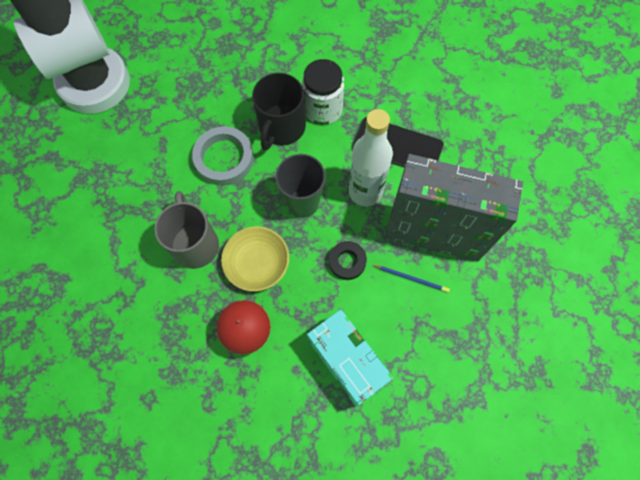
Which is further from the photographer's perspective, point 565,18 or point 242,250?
point 565,18

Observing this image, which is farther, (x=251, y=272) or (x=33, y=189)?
(x=33, y=189)

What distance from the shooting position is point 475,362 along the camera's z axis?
0.83m

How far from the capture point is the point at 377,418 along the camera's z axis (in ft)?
2.63

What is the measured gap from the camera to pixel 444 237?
0.82 m

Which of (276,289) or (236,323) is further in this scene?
(276,289)

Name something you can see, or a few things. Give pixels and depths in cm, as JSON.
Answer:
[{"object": "jar", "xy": [323, 91], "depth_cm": 87.1}, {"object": "cup", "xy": [301, 183], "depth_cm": 90.3}]

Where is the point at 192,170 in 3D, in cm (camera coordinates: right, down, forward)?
(-22.7, -12.4, 94.1)

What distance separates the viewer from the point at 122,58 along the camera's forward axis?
1021mm

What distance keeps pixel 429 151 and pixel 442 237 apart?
0.631ft

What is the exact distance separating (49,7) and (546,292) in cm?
89.6

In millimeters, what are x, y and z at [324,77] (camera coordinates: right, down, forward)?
(7, -271, 878)

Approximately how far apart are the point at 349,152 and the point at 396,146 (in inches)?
3.32

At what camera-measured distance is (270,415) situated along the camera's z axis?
31.66 inches

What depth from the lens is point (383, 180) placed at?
83.7 cm

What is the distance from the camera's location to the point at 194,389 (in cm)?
81.8

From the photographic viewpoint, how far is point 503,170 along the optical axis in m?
0.94

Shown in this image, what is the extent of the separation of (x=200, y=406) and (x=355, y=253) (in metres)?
0.34
